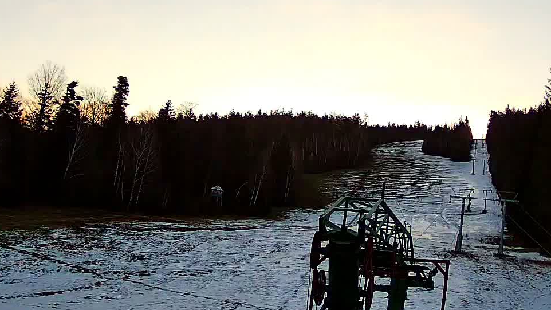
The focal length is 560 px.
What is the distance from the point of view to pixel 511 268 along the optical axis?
4269cm

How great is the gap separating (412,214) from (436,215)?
10.3 feet

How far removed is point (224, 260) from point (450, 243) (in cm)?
2348

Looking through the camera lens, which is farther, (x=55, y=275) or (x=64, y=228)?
(x=64, y=228)

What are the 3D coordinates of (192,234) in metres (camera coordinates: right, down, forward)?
(-7.34, 7.02, 51.51)

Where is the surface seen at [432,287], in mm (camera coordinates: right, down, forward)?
(5312, 4443, 18901)

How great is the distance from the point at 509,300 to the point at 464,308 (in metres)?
3.94

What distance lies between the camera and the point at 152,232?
5001 centimetres

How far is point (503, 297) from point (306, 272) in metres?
13.0

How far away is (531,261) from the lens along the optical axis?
4616 centimetres

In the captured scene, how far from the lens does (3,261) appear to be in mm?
34632

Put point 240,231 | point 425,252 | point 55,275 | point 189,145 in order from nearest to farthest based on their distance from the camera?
point 55,275
point 425,252
point 240,231
point 189,145

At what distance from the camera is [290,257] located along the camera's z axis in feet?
145

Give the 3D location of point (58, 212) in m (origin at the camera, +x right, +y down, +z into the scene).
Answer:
(-21.41, 5.65, 57.91)

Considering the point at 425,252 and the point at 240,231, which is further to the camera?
the point at 240,231

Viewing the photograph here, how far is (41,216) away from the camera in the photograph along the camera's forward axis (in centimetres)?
5432

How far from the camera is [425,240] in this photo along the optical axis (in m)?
54.1

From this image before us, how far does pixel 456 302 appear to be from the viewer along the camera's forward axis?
110 ft

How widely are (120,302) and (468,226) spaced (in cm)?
4661

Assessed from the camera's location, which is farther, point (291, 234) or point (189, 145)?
point (189, 145)

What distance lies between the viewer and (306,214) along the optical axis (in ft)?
253

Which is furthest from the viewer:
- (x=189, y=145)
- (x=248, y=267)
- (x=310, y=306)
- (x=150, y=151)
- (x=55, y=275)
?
(x=189, y=145)

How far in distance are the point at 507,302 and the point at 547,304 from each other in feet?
7.61
